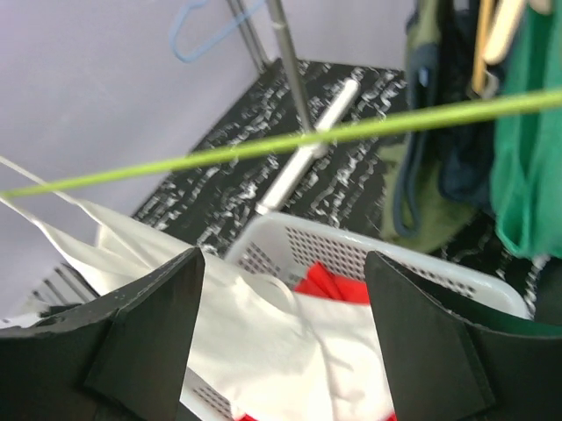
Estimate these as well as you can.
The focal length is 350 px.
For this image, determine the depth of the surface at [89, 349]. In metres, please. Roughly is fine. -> The surface at [89, 349] sits about 0.06 metres away.
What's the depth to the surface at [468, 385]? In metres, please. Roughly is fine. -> Depth: 0.06 metres.
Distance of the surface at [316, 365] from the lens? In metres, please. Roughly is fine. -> Somewhere near 0.33 metres.
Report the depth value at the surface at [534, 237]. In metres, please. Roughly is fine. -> I'd say 0.35 metres.
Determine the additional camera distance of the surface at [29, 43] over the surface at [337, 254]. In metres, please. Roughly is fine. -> Something like 0.12 metres.
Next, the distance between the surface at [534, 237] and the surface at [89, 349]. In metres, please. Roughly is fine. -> Somewhere around 0.41 metres.
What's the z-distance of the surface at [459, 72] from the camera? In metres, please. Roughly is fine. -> Looks like 0.24 metres.
